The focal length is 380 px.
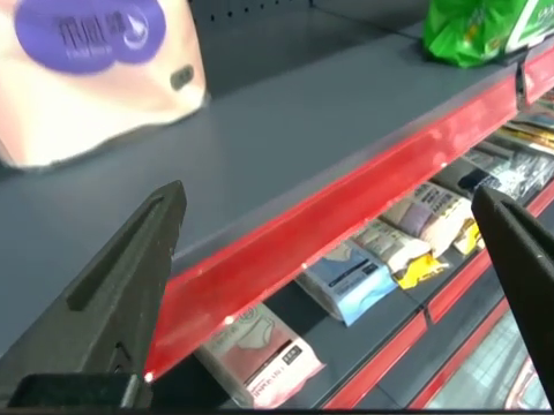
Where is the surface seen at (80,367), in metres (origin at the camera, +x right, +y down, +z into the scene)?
(-0.035, 0.028, 0.069)

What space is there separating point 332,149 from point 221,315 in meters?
0.133

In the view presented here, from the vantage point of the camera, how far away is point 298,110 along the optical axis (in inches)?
12.37

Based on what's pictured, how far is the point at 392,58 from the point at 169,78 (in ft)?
0.765

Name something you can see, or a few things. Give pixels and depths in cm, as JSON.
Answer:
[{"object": "grey shelf board", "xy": [316, 127], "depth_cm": 29.2}]

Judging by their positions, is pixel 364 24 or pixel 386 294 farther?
pixel 386 294

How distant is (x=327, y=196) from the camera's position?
0.246m

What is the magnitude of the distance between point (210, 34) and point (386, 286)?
0.480m

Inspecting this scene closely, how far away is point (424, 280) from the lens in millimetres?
684

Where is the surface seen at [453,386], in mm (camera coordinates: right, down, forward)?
(484, 494, 1005)

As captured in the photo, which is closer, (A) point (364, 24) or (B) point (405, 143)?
(B) point (405, 143)

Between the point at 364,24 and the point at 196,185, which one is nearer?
the point at 196,185

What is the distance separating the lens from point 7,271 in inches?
8.47

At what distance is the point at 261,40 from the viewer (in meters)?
0.454

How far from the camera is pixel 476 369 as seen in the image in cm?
104.1

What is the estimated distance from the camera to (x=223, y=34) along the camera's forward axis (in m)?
0.481

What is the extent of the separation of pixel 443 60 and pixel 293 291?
0.456 m

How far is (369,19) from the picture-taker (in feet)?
1.637
